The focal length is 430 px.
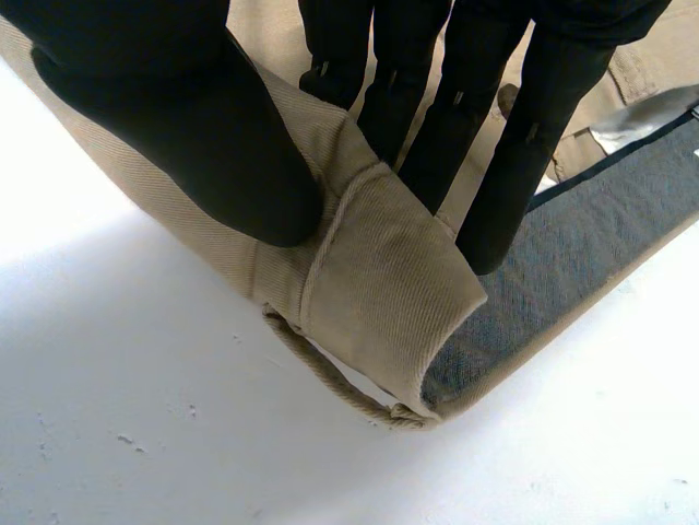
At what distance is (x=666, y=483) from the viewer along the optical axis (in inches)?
6.60

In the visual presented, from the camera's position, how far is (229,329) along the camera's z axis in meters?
0.124

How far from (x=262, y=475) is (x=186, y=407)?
0.092ft

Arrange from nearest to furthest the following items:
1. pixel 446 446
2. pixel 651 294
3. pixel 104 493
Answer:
pixel 104 493 → pixel 446 446 → pixel 651 294

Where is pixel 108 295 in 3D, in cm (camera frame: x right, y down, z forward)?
(-6.5, 1.0, 11.7)

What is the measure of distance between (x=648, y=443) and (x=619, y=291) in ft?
0.202

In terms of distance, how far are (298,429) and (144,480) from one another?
0.041 meters

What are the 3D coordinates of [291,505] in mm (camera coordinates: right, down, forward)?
(-15, 68, 118)

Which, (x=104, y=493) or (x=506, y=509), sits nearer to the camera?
(x=104, y=493)

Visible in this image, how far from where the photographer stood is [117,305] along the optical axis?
0.117 metres

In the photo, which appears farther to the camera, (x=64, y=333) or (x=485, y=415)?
(x=485, y=415)

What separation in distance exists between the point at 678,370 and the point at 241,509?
18.7 cm

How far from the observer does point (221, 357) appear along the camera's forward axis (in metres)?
0.121

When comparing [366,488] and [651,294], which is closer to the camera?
[366,488]

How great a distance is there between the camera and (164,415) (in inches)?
4.48

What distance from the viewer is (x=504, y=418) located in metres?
0.151

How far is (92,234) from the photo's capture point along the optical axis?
0.391 ft

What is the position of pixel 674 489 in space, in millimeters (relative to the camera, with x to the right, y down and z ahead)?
(130, 91, 169)

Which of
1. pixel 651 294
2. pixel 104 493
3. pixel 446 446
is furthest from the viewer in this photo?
pixel 651 294

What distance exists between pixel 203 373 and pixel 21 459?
1.80 inches

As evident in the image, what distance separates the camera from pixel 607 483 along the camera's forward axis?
6.25 inches

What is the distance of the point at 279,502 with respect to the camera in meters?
0.117

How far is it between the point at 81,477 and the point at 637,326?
0.685 feet
